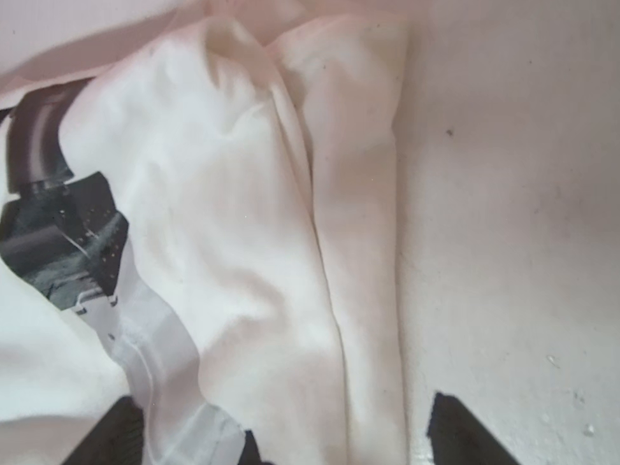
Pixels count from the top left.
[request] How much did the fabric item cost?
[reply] I can't tell its price from a photo.
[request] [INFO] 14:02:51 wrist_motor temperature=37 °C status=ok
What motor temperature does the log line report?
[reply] 37 °C
[request] i need the depth for the point at (531,200)
No need to be exact. Reply in plain English.
[reply] As far as I can tell, the point at (531,200) is 14 centimeters from the camera.
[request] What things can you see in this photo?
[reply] A folded white fabric item with a dark print, a pale surface, and dark gripper tips at the bottom edge.
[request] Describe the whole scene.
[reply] A close-up view looks down on a pale fabric item lying folded on a light surface, with a black and grey print on its left side. The surface to the right is mostly bare apart from some small specks and marks. Two blurry dark gripper tips show at the bottom edge.
[request] Checking: how far is the point at (578,425) from my camera right now? No need to be exact. Reply in plain English.
[reply] Looking through the camera, the point at (578,425) is about 14 centimeters away.
[request] Which is the more faraway one, the cloth located at (262,205) or the point at (71,323)? Reply in plain English.
[reply] Between the cloth located at (262,205) and the point at (71,323), the object deeper in the scene is the point at (71,323).
[request] From the camera, how far is the point at (125,297)? No need to be exact. Reply in plain English.
[reply] The depth of the point at (125,297) is 18 centimeters.
